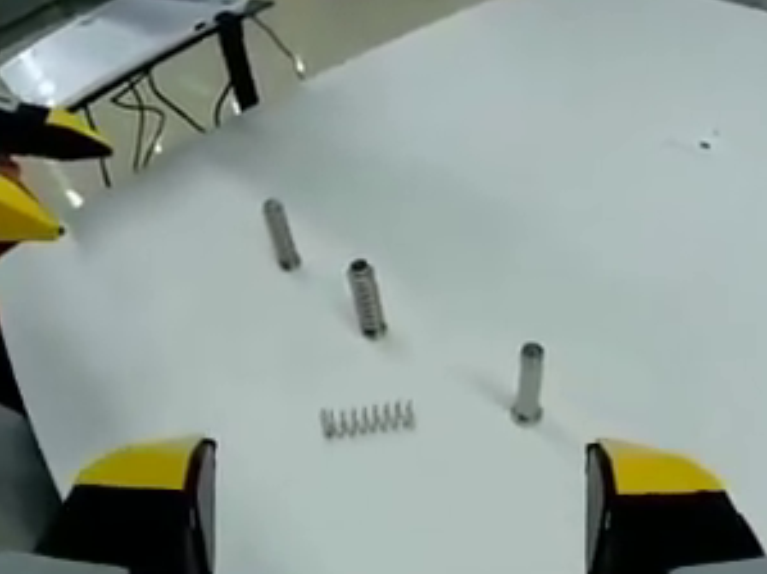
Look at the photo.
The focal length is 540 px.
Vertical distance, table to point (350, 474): 0 millimeters
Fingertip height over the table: 138 millimeters
